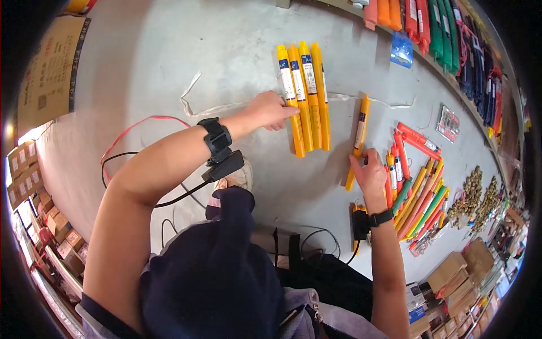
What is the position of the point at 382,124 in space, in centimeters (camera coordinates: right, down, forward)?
(27.4, -11.6, 36.4)

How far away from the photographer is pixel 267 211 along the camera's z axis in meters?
0.473

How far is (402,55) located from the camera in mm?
192

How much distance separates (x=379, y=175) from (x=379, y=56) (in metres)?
0.287

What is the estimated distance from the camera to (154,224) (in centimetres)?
50.2

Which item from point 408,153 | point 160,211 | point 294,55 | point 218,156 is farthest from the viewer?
point 160,211

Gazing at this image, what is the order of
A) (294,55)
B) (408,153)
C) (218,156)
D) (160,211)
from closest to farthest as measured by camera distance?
(218,156) < (294,55) < (408,153) < (160,211)

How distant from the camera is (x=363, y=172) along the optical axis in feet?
1.143

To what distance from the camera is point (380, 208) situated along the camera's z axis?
31.0 cm

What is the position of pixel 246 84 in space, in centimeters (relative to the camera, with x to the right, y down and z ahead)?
(-5.7, -18.4, 33.6)

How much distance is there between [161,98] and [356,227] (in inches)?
22.10

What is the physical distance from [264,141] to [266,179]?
94 millimetres

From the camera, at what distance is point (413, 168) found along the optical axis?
0.410 meters

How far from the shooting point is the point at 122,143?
37.4cm

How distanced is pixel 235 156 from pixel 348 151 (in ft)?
0.881

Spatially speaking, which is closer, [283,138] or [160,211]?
[283,138]

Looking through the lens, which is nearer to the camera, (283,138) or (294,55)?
(294,55)

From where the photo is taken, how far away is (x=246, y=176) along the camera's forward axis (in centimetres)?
38.9

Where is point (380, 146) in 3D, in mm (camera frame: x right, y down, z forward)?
(277, -63, 387)

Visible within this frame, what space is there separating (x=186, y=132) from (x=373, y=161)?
1.166ft

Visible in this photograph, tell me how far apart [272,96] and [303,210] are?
1.024 ft

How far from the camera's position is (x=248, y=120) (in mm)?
247

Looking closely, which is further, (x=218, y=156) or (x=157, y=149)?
(x=218, y=156)
